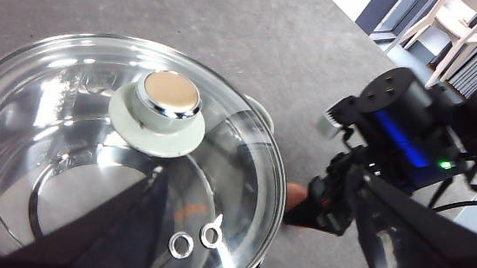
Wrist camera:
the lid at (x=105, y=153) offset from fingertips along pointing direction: 22.7 cm.
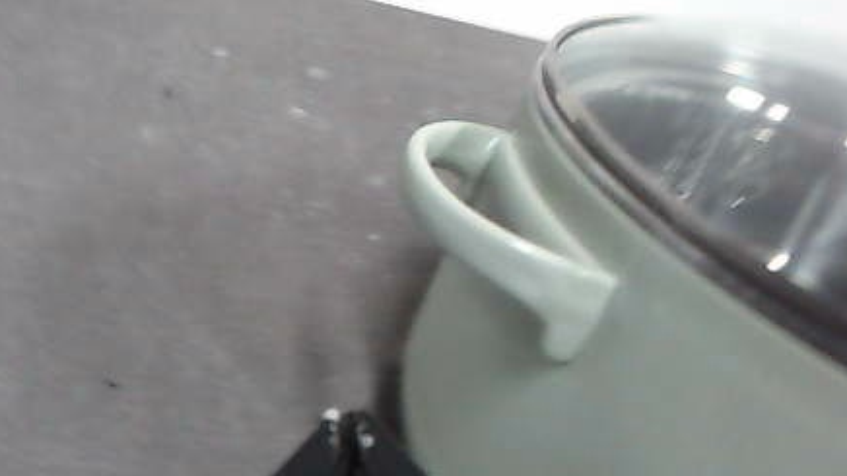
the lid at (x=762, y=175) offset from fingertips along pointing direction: 20.9 cm.
